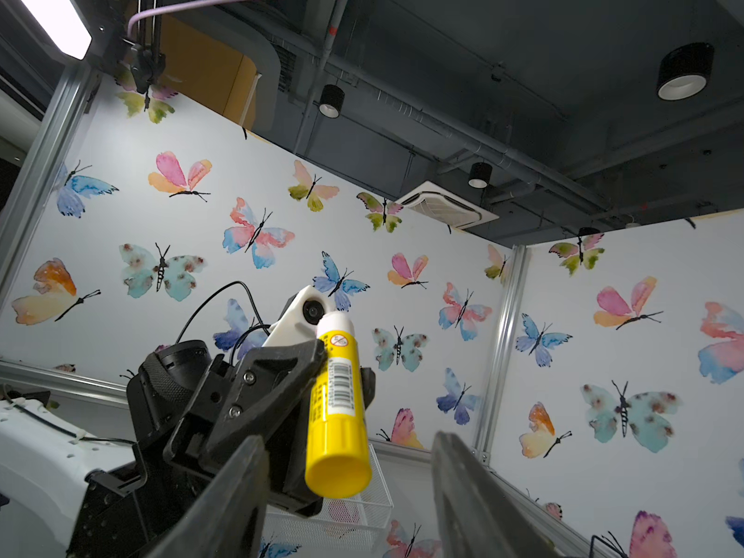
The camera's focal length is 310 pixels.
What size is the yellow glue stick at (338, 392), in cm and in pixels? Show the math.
True size: about 9.5 cm
Endpoints: (338, 311), (338, 498)
Apparent size = 498 - 311 = 187 px
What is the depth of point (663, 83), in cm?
147.5
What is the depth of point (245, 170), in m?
0.686
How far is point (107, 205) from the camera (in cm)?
58.5
